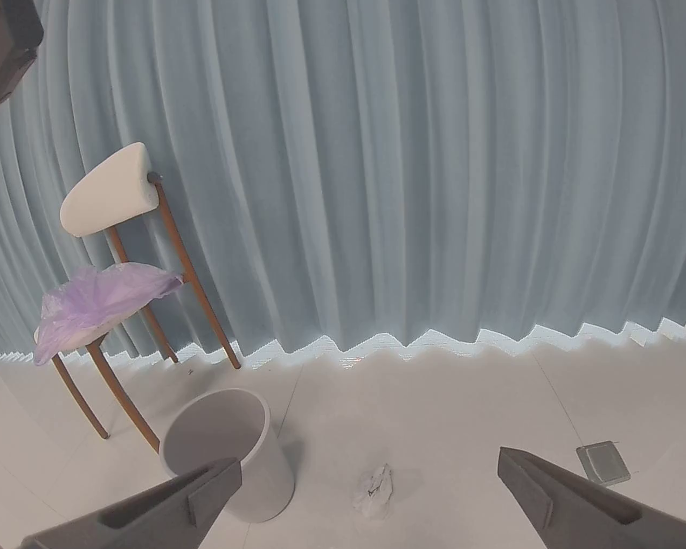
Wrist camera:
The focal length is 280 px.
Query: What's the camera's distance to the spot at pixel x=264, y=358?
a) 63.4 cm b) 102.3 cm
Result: b
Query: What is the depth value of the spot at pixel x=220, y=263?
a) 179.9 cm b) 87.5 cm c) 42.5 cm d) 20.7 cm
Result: b
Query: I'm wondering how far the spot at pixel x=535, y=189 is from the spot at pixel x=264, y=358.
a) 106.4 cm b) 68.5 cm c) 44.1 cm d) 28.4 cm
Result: a
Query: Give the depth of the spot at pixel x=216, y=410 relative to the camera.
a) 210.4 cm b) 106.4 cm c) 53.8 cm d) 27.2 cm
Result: c
